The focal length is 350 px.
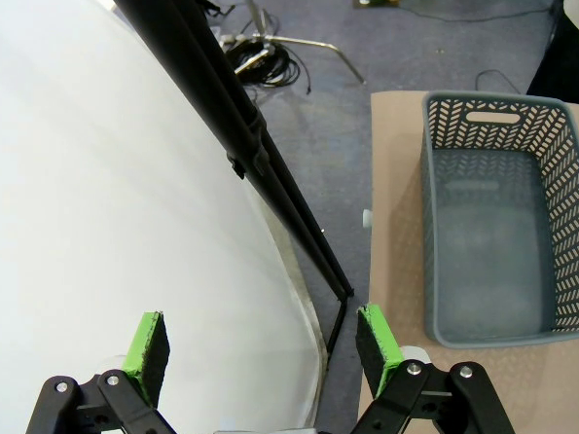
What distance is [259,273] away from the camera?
102.7cm

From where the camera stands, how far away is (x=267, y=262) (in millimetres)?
1181

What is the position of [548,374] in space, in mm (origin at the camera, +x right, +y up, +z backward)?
(361, -217, -359)

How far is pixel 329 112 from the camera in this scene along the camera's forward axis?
1647 mm

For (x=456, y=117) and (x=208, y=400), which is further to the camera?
(x=208, y=400)

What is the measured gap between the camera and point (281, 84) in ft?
5.84

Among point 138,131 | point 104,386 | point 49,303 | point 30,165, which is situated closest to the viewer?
point 104,386

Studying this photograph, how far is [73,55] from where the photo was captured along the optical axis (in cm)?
54.1

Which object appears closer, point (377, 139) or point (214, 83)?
point (214, 83)

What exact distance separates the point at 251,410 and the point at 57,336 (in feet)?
1.40

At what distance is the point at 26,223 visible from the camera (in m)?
0.29

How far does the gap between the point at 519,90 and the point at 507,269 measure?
1576 mm

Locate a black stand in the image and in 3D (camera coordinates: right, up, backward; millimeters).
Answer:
[253,147], at (-30, 58, -290)

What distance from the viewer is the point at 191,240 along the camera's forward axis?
2.253 ft

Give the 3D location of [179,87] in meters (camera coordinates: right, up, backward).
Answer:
(-0.070, 0.084, -0.209)

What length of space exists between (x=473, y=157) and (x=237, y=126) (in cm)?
39.5

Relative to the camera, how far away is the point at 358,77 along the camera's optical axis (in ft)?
5.42

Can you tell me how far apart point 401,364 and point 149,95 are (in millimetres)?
952
